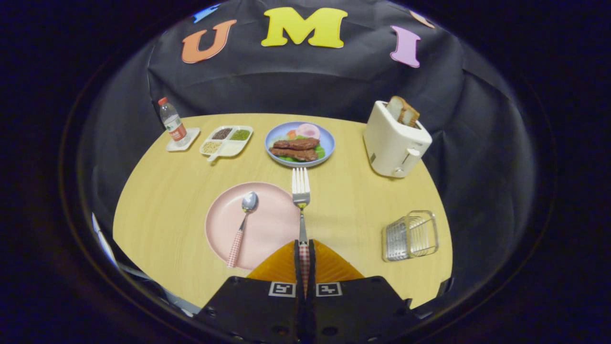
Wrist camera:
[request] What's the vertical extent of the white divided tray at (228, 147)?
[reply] 0.7 in
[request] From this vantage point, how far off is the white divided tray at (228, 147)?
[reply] 16.2 in
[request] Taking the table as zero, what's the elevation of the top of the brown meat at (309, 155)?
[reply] 1.4 in
